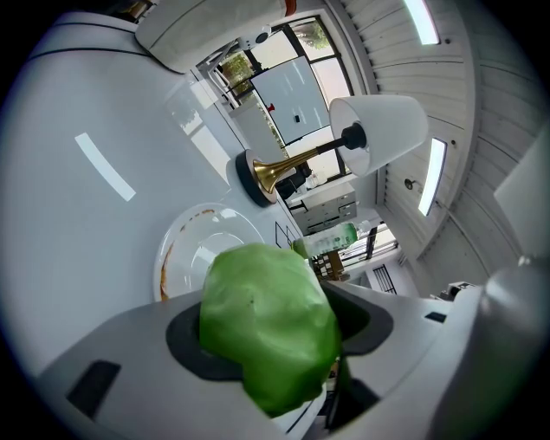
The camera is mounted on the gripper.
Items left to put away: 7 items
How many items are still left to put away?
There are 7 items left to put away.

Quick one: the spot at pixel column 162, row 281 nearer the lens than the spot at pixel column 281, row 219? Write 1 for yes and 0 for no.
1

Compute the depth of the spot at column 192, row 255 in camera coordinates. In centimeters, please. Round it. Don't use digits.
nine centimetres

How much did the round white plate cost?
I can't tell the plate's price from a photo.

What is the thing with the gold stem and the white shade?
A table lamp

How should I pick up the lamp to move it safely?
Unplug it if it's plugged in, then hold it by its stem or base rather than the shade, keeping it upright.

